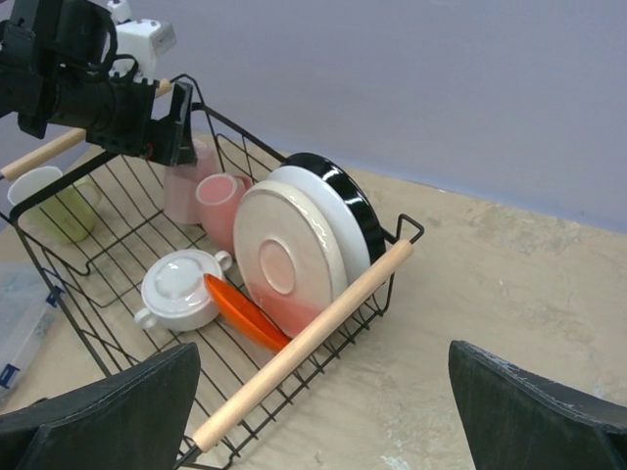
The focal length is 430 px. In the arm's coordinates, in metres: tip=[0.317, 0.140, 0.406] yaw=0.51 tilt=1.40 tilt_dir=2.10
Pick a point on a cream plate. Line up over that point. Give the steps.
Cream plate: pixel (290, 259)
Going straight down, the gripper lands: below the picture
Gap right in the picture ≈ -0.067 m
Gap up in the picture ≈ 0.230 m
Picture right, in the arm's axes = (cos(yaw), sin(yaw)) = (cos(0.51), sin(0.51)) = (0.873, 0.488)
Picture up, in the arm's axes = (-sin(yaw), cos(yaw)) = (-0.488, 0.873)
Move = gap right * picture right + gap up * picture up = -0.067 * (0.873, 0.488) + 0.230 * (-0.488, 0.873) = (-0.171, 0.168) m
Goal = tip + move = (0.317, 0.140) + (-0.171, 0.168) = (0.146, 0.308) m
Distance to move = sqrt((-0.171)^2 + 0.168^2) = 0.240 m
Lined up to begin with (within 0.02 m)? 0.240 >= 0.02, so no
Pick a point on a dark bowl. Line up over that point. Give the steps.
Dark bowl: pixel (307, 161)
Going straight down, the gripper lands: below the picture
Gap right in the picture ≈ -0.040 m
Gap up in the picture ≈ 0.322 m
Picture right, in the arm's axes = (cos(yaw), sin(yaw)) = (cos(0.51), sin(0.51)) = (0.873, 0.488)
Picture up, in the arm's axes = (-sin(yaw), cos(yaw)) = (-0.488, 0.873)
Move = gap right * picture right + gap up * picture up = -0.040 * (0.873, 0.488) + 0.322 * (-0.488, 0.873) = (-0.192, 0.262) m
Goal = tip + move = (0.317, 0.140) + (-0.192, 0.262) = (0.125, 0.402) m
Distance to move = sqrt((-0.192)^2 + 0.262^2) = 0.325 m
Lined up to begin with (within 0.02 m)? 0.325 >= 0.02, so no
